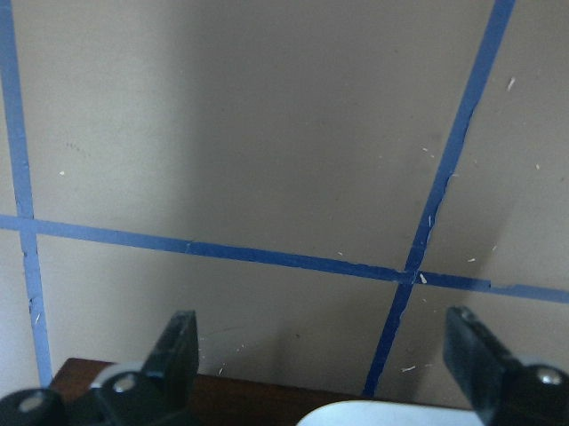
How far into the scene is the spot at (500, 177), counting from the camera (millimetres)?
239 millimetres
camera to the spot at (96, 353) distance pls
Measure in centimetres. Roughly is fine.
30 centimetres
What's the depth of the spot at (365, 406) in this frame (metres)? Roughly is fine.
0.18 metres
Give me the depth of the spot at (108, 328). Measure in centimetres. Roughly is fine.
29 centimetres
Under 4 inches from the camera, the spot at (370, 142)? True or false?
false
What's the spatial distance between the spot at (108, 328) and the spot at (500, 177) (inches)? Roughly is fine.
11 inches
